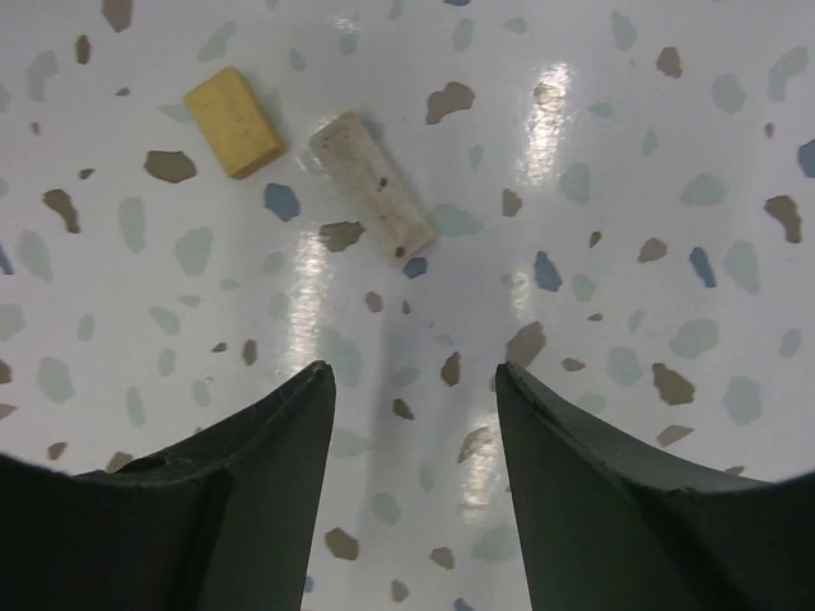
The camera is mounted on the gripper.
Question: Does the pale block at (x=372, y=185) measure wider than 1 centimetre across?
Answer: yes

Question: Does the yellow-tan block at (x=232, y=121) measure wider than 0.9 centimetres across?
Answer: yes

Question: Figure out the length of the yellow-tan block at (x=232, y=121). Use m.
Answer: 0.034 metres or so.

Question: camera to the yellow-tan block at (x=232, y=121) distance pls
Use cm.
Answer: I'd say 17.6 centimetres.

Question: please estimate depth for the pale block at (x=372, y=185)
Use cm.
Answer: Depth: 17.7 centimetres.

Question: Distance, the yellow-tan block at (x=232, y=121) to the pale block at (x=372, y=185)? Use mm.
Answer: Estimated: 54 millimetres.

